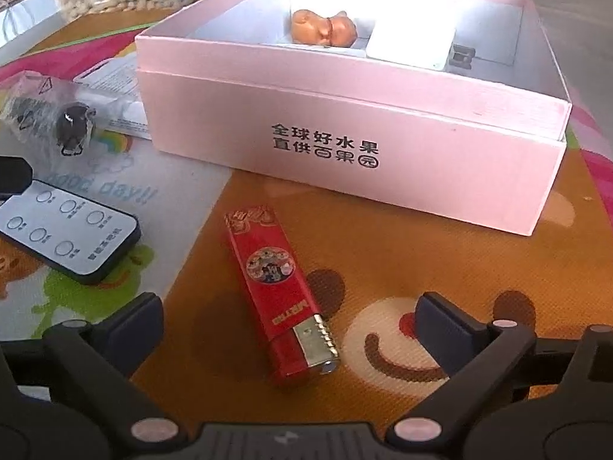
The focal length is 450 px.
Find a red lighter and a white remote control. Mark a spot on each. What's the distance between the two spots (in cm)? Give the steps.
Red lighter: pixel (291, 326), depth ≈ 14.7 cm
White remote control: pixel (69, 231), depth ≈ 19.3 cm
Gap in the image plane ≈ 10.8 cm
Depth gap = 19.3 - 14.7 = 4.6 cm
Straight-line distance = √(gap in the image plane² + depth gap²) = √(10.8² + 4.6²) = 11.7 cm
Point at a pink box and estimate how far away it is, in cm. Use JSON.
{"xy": [464, 136], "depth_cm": 17.2}
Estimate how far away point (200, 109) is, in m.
0.215
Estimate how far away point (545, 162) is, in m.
0.165
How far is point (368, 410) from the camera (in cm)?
13.1
